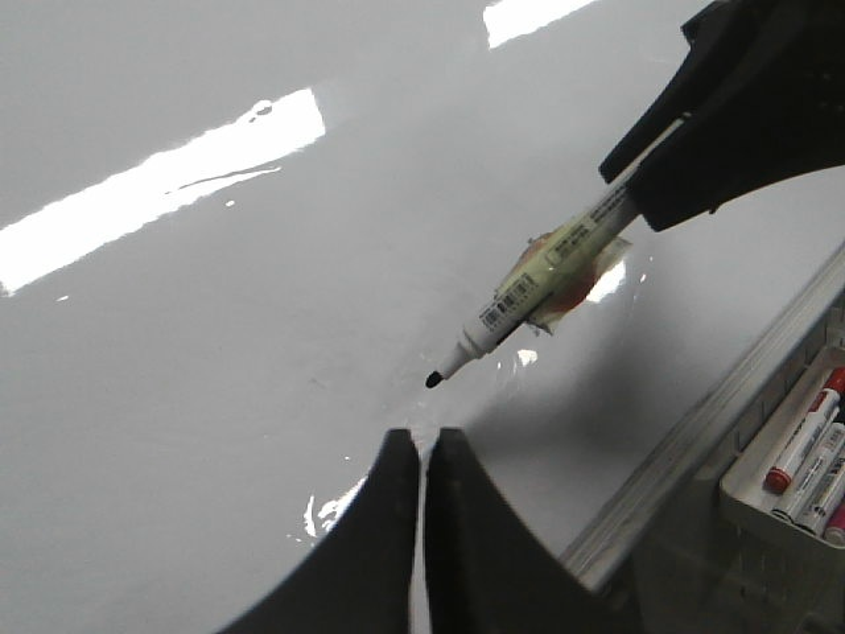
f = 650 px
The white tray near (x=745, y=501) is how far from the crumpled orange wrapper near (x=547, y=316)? About 30.3 cm apart.
